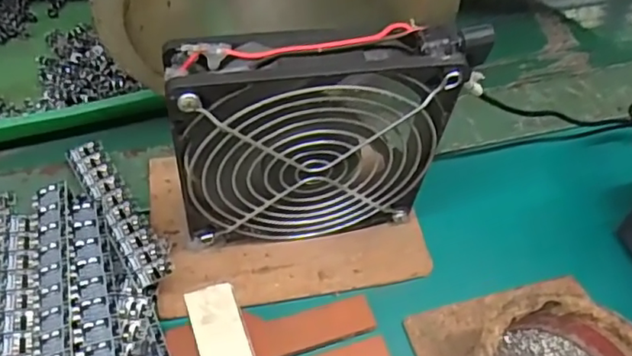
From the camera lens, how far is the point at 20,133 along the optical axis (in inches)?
13.52

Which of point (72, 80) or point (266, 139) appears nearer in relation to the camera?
point (266, 139)

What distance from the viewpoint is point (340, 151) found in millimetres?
261

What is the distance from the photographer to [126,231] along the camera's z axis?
11.52 inches

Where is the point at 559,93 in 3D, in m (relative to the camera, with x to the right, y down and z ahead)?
(0.168, -0.058, 0.403)

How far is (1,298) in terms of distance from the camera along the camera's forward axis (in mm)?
279

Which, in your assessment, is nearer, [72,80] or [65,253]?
[65,253]

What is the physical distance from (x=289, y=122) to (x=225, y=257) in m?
0.10

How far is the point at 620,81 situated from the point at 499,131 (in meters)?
0.11

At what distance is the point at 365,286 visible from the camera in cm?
30.5

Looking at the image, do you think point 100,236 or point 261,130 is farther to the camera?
point 100,236

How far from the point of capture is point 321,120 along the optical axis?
248mm

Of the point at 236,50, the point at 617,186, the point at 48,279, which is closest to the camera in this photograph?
the point at 236,50

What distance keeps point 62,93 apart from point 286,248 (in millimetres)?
175

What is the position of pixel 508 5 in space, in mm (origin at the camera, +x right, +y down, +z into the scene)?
(156, -139, 472)

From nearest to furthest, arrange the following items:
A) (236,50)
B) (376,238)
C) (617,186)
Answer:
1. (236,50)
2. (376,238)
3. (617,186)

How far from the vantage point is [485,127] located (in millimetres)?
377

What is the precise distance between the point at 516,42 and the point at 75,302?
0.36 m

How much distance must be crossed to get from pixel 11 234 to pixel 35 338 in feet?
0.20

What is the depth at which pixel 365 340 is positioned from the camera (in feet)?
0.92

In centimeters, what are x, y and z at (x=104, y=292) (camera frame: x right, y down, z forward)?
(-9.9, 5.4, 27.4)

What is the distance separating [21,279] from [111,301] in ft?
0.16

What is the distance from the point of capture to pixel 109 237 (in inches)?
11.43
